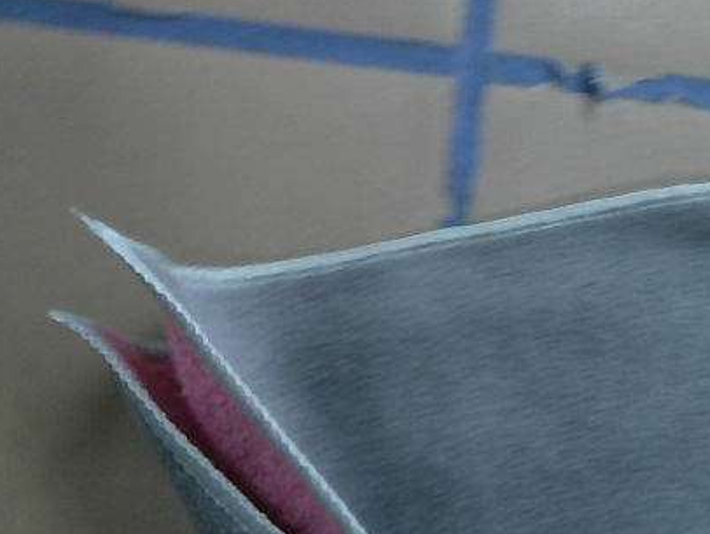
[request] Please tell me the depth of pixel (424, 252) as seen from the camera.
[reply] 24.3 centimetres
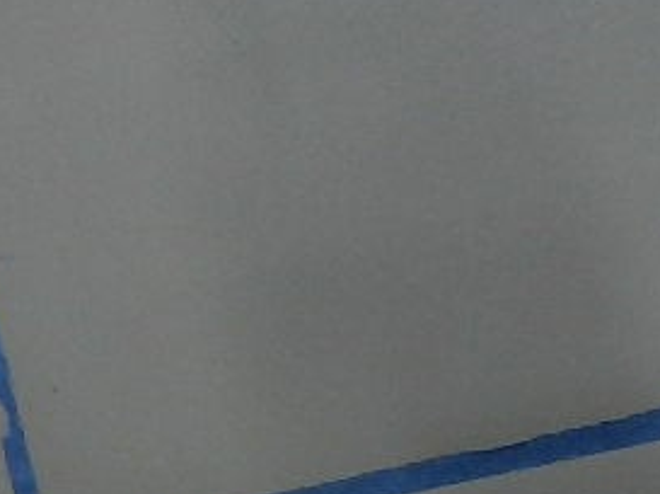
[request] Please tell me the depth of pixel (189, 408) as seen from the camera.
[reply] 39.9 centimetres
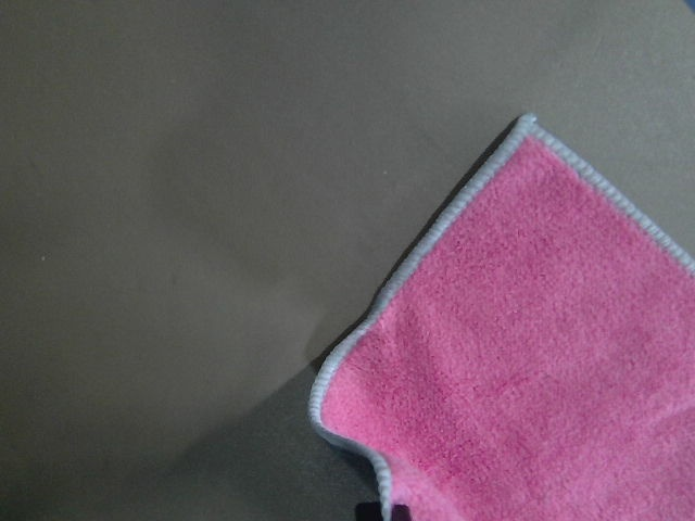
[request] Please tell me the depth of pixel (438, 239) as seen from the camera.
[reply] 21.0 centimetres
